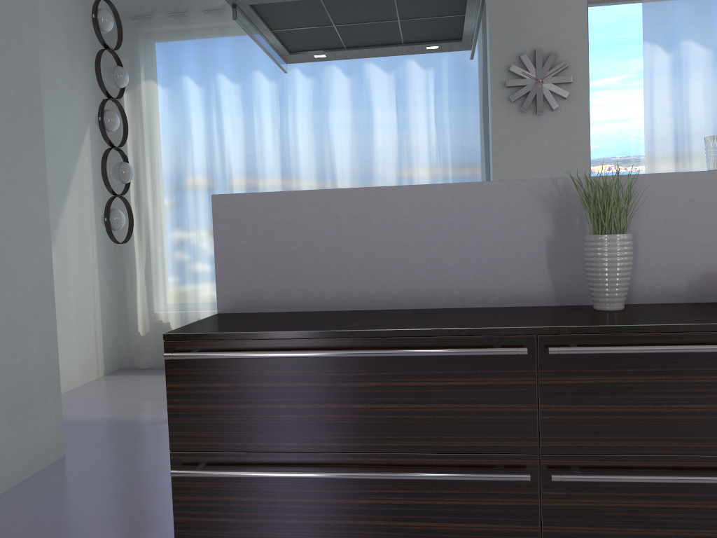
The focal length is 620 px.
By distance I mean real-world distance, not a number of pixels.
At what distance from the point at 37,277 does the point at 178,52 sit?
290 cm

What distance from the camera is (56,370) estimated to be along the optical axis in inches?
130

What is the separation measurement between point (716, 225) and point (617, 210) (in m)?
0.40

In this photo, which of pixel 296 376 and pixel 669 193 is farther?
pixel 669 193

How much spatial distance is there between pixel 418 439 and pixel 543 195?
37.8 inches

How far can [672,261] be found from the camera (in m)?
2.13

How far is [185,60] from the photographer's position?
5360mm

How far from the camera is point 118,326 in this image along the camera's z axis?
222 inches

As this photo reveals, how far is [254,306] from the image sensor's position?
91.4 inches

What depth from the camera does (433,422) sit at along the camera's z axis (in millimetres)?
1788

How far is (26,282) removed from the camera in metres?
3.09

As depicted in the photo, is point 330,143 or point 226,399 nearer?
point 226,399

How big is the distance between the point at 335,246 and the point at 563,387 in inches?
37.1

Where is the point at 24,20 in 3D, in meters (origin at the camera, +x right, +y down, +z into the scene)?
(-1.69, -1.25, 3.13)

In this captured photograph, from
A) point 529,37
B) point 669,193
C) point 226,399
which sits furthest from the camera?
point 529,37

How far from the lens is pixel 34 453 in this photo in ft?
10.2

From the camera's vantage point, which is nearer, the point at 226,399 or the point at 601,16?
the point at 226,399

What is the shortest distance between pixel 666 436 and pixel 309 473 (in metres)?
1.00

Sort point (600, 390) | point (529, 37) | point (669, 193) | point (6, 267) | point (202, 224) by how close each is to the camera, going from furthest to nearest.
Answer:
point (202, 224), point (529, 37), point (6, 267), point (669, 193), point (600, 390)

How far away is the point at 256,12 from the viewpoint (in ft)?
8.23

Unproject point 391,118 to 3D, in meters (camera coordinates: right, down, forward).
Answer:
(0.27, -1.24, 5.11)

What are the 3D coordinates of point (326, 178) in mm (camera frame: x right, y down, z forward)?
(-269, -759, 5239)

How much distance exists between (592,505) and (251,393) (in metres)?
1.03
